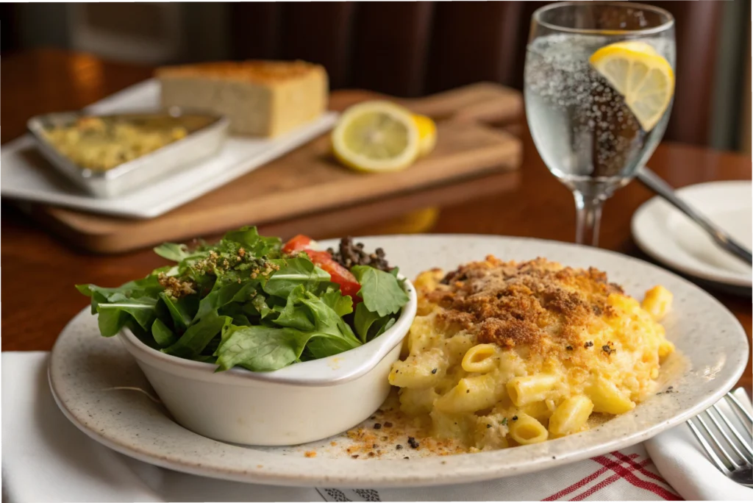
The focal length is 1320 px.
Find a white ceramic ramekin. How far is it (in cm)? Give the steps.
Position in the image: (277, 391)
Edge pixels: (162, 401), (385, 380)
Size in pixels = sqrt((385 - 162)**2 + (401 - 380)**2) = 224 px
True size ~ 9.9 cm
Depth = focal length * true size / size in pixels = 1320 * 9.9 / 224 = 58.3 cm
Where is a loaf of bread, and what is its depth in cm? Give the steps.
Position in the image: (250, 93)
Edge pixels: (162, 87), (326, 98)
Size in pixels = sqrt((326 - 162)**2 + (98 - 87)**2) = 164 px
True size ~ 14.3 cm
Depth = focal length * true size / size in pixels = 1320 * 14.3 / 164 = 115.1 cm
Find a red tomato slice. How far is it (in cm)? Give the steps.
Position in the image: (337, 273)
Edge pixels: (306, 250), (361, 299)
Size in pixels = sqrt((361 - 306)**2 + (299 - 250)**2) = 74 px
True size ~ 3.5 cm
Depth = focal length * true size / size in pixels = 1320 * 3.5 / 74 = 62.4 cm
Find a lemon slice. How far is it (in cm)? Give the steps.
Position in the image: (637, 79)
Edge pixels: (609, 44), (664, 112)
Size in pixels = sqrt((664 - 609)**2 + (112 - 44)**2) = 87 px
True size ~ 4.5 cm
Depth = focal length * true size / size in pixels = 1320 * 4.5 / 87 = 68.3 cm
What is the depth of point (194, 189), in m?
0.936
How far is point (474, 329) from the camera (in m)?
0.615
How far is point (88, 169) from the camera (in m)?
0.902
